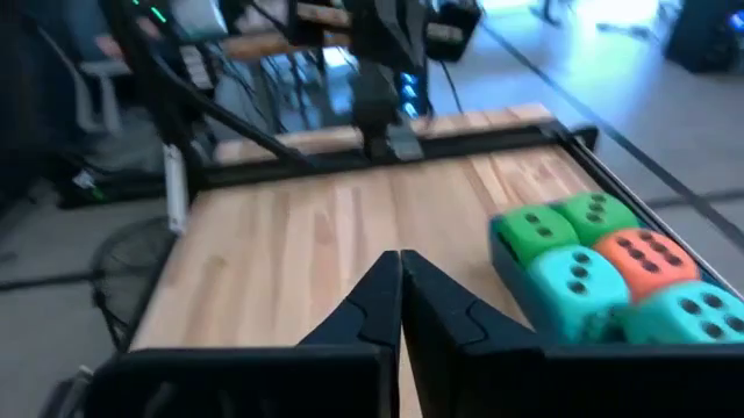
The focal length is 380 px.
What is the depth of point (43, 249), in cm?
203.2
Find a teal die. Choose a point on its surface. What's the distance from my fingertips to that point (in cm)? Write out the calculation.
Where the fingertips would meet: pixel (407, 271), depth ≈ 10.9 cm
Teal die: pixel (582, 292), depth ≈ 39.1 cm
Ahead = object depth − fingertip depth = 39.1 − 10.9 = 28.2 cm
Right of the fingertips ≈ 21.1 cm
Down from the fingertips ≈ 7.1 cm
Total distance = √(ahead² + right² + down²) = √(28.2² + 21.1² + 7.1²) = 35.9 cm
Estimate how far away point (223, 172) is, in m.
0.77
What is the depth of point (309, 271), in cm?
56.0
